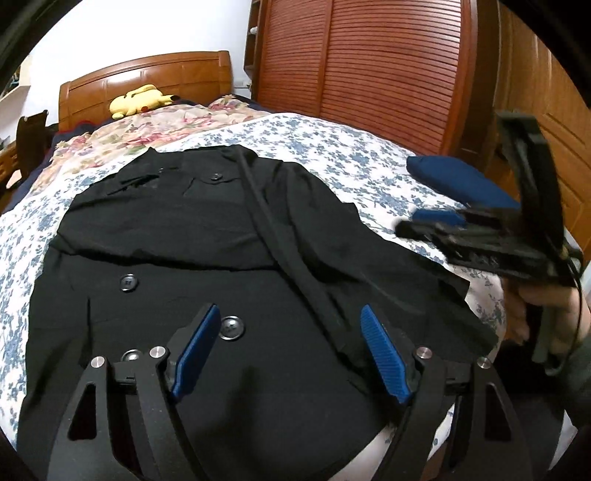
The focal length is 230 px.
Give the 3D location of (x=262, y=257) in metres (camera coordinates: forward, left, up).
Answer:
(0.249, 0.029, -0.009)

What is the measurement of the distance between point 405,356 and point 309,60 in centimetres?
134.2

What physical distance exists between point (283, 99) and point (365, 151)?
3.146 ft

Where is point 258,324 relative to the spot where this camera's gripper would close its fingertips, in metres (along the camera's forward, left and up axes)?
(0.052, 0.025, -0.028)

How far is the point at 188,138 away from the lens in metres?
0.639

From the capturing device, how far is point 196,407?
4.66 inches

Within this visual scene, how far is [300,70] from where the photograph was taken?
0.991 metres

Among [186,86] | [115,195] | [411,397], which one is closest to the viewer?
[411,397]

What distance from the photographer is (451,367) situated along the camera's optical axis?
0.206ft

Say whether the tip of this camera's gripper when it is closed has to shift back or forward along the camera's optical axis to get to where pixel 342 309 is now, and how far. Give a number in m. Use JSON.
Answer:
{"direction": "forward", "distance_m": 0.057}

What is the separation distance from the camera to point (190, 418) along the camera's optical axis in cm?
11.1

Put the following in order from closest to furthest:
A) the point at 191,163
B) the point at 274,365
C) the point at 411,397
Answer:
the point at 411,397 → the point at 274,365 → the point at 191,163

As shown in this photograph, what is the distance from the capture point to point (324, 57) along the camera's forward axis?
81.9cm

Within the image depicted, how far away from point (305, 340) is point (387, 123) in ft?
2.938

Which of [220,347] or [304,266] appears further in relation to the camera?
[304,266]

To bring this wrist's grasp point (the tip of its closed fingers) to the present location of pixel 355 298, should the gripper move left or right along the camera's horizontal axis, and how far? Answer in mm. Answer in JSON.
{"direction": "right", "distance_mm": 60}

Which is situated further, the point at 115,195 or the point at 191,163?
the point at 191,163

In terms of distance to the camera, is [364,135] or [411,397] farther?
[364,135]

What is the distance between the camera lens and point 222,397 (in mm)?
128

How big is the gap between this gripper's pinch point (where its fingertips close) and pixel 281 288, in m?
0.088

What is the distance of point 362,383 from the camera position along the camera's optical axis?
14.2 centimetres

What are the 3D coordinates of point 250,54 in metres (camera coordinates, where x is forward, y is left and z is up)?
(1.423, 0.335, 1.683)

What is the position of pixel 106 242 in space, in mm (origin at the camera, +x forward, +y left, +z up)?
(242, 254, 10)

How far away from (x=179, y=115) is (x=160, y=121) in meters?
0.122

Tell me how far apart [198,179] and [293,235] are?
0.253 meters

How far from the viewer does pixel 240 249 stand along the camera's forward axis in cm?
25.8

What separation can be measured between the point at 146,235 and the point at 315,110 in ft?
3.598
